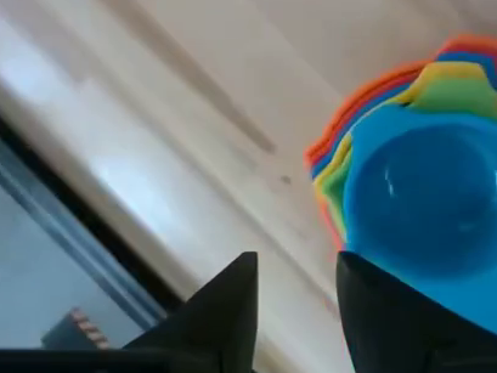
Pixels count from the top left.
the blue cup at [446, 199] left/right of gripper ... Right.
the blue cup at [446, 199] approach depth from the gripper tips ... 1.4 in.
